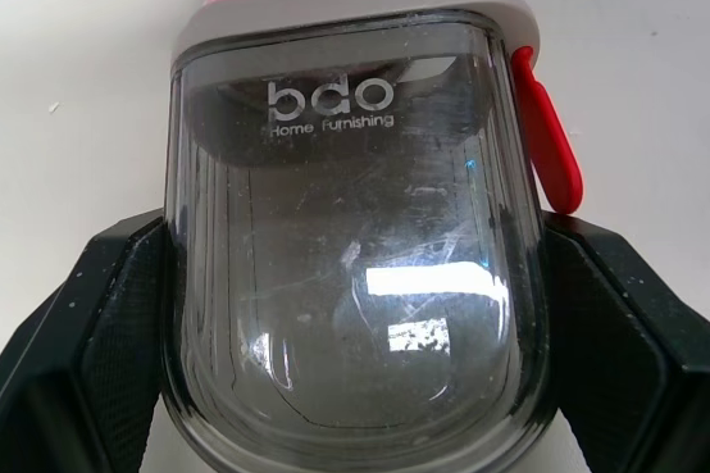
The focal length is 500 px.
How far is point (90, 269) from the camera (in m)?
0.071
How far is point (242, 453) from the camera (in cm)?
7.5
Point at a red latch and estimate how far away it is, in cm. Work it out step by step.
Location: (549, 149)
Endpoints: (513, 56), (574, 211)
Span in pixels = √((574 − 513)² + (211 − 56)²) = 167 px
Real span ≈ 3.1 cm
Distance = focal length × real span ÷ span in pixels = 500 × 3.1 ÷ 167 = 9.3 cm
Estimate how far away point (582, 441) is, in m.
0.073
